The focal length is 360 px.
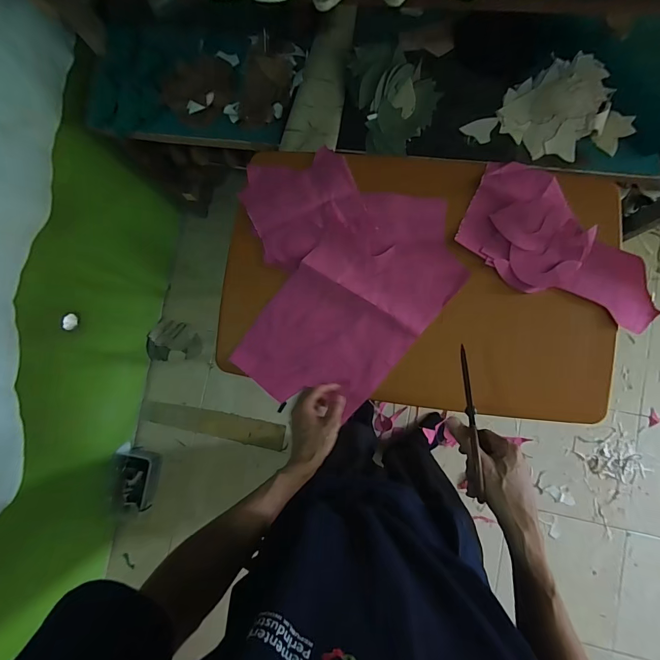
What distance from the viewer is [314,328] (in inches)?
27.18

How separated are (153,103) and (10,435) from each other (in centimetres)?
86.9

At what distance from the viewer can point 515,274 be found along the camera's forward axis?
695mm

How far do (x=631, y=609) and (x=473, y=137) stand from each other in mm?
1649

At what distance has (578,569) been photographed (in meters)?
1.294

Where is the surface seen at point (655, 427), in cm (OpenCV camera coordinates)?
(118.3, 35.3, 131.4)

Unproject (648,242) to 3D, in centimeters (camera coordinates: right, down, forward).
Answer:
(124.6, -34.2, 141.4)

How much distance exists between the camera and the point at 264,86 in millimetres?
845

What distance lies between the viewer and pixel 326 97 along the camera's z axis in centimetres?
81.2

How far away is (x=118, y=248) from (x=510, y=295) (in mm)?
1209

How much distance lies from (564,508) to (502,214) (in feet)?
3.891

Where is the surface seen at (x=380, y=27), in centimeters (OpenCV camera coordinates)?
(12.0, -72.8, 87.0)

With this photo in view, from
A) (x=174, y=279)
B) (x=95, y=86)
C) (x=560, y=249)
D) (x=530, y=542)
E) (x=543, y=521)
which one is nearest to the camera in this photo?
(x=530, y=542)

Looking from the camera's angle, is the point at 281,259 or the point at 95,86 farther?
the point at 95,86

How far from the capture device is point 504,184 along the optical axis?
2.312 feet

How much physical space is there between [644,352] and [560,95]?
3.440 ft

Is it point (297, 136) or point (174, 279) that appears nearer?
point (297, 136)

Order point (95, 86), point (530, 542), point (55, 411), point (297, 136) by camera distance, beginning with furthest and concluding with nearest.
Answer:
point (55, 411) > point (95, 86) > point (297, 136) > point (530, 542)

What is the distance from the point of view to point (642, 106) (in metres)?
0.831

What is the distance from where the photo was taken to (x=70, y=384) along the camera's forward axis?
113.6 centimetres

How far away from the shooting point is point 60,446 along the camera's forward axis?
1.158 metres

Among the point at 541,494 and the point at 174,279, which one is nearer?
the point at 541,494

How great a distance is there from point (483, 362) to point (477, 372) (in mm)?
23
